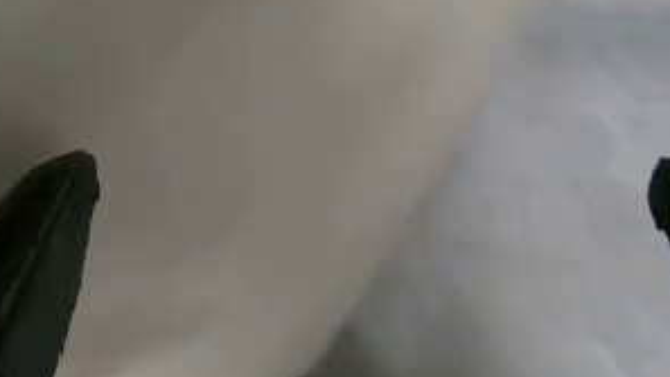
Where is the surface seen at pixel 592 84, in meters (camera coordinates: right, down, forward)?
(0.257, -0.104, 0.743)

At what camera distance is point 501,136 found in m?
0.754

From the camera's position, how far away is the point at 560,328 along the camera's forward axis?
2.389 feet

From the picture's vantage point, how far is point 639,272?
28.67 inches

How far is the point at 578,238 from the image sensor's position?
0.737 meters

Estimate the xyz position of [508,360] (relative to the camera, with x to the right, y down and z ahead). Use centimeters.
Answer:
(17.2, 17.0, 73.2)

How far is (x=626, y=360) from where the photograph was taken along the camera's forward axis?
0.721 meters

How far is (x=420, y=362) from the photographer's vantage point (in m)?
0.743

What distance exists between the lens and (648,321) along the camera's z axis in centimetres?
72.2

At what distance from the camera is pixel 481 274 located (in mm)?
744

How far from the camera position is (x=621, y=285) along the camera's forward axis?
0.729m
